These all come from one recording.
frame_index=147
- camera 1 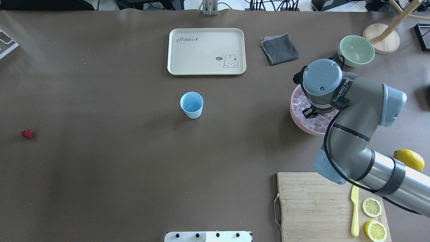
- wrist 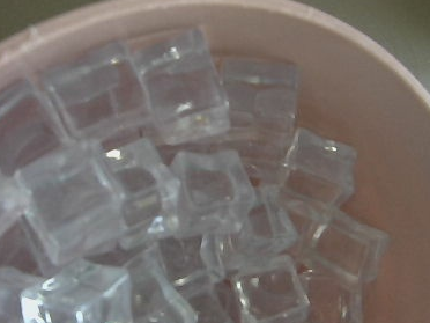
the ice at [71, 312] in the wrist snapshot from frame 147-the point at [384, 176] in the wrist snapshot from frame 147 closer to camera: ice at [71, 312] in the wrist snapshot from frame 147
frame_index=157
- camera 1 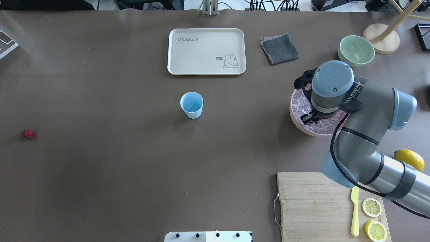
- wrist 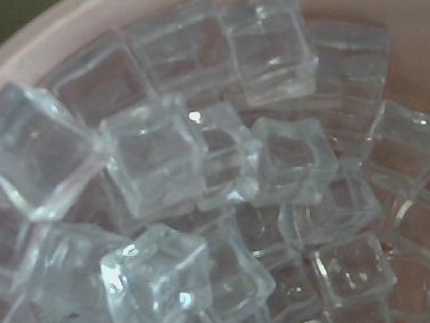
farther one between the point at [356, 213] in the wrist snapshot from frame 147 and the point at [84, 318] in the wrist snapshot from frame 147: point at [356, 213] in the wrist snapshot from frame 147
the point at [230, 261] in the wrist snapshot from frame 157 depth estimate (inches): 7
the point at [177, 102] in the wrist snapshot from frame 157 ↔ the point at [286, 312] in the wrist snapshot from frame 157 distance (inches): 3
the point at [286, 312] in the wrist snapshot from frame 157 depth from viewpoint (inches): 7
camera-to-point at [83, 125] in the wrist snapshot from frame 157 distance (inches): 5
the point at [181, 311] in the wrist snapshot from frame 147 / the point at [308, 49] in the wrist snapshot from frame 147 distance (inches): 4
